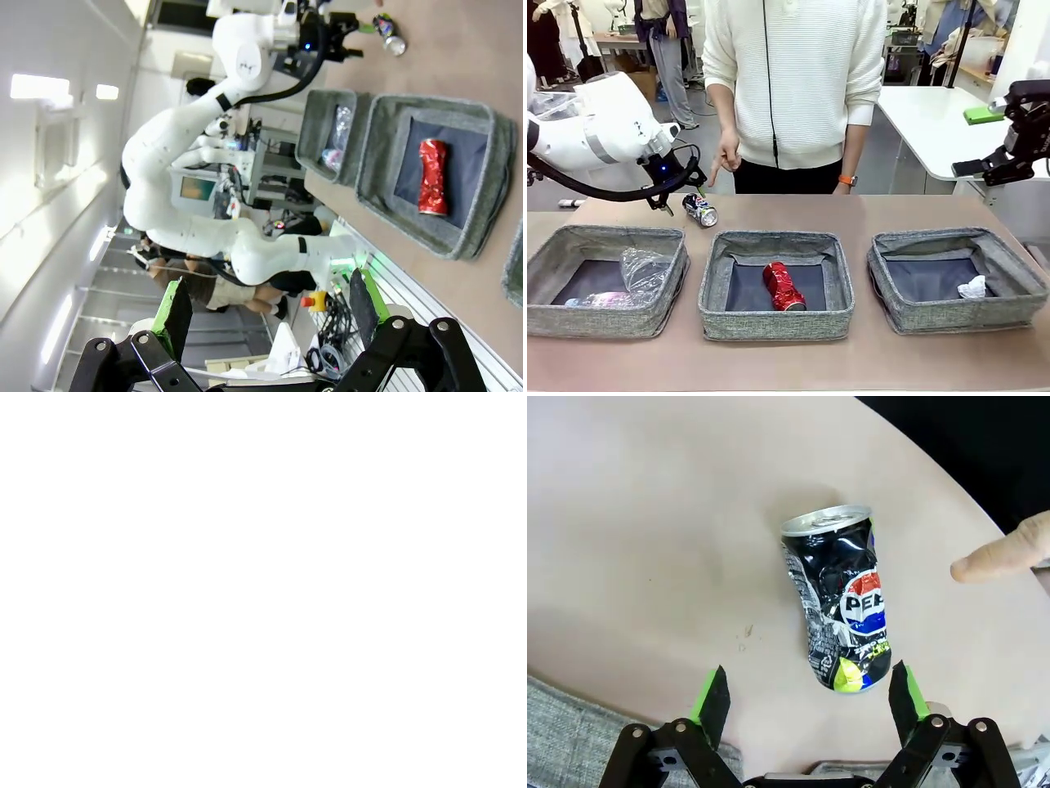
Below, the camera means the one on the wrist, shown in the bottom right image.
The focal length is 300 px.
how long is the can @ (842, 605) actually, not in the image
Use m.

Around 0.110 m, longest side.

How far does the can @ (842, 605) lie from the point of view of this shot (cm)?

Roughly 15.8 cm.

